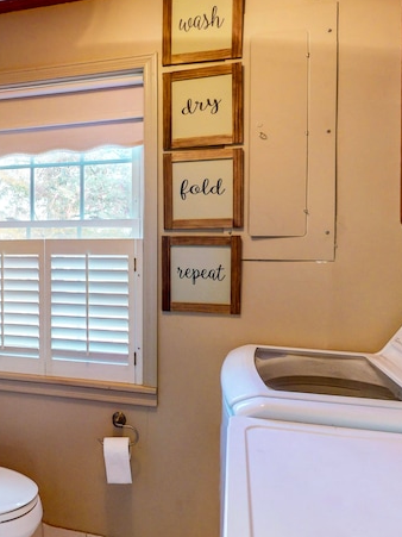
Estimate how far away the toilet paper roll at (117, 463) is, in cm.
154.2
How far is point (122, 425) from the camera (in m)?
1.618
